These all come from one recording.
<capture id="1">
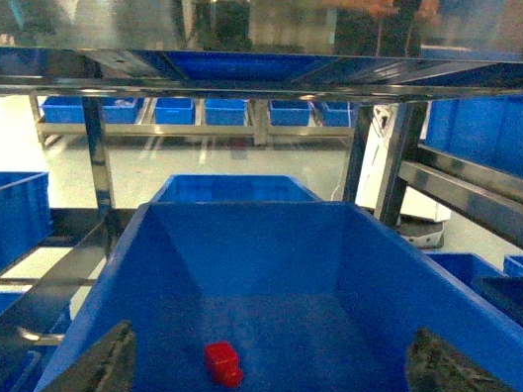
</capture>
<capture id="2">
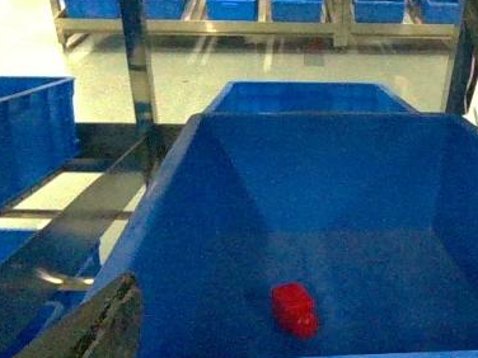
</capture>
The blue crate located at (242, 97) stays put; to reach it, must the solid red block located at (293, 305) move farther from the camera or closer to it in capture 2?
Farther
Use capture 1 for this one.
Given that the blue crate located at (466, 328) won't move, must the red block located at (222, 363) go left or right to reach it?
Right
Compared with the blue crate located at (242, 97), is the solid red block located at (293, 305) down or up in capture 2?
Down
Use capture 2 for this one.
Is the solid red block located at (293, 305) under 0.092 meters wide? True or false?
True
